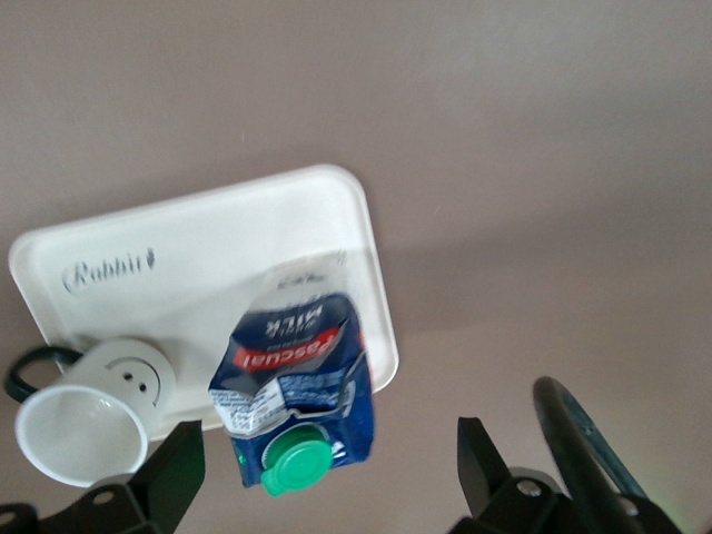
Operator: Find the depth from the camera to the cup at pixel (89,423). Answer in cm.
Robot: 36.0 centimetres.
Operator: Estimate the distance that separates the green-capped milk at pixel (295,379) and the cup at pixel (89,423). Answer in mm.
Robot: 256 millimetres.
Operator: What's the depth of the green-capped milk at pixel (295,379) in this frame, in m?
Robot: 0.213 metres.
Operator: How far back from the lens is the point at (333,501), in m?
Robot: 0.485 metres.
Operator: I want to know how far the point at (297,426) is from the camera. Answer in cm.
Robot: 20.2 centimetres.
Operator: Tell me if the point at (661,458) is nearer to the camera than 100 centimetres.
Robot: Yes.
